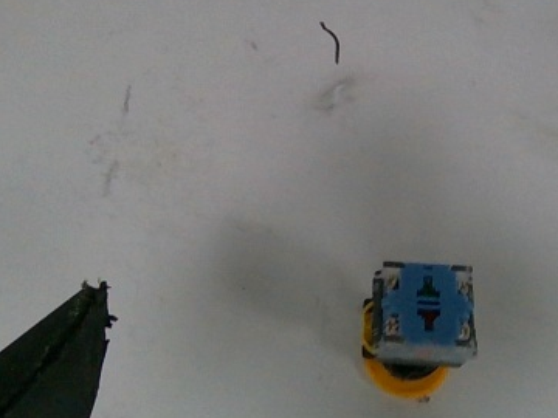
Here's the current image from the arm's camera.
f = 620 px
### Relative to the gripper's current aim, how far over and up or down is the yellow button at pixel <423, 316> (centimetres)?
Translate 3.5 centimeters to the right and 8.2 centimeters down.

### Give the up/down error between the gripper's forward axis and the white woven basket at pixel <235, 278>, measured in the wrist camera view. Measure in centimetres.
I can't tell, because I don't see any white woven basket.

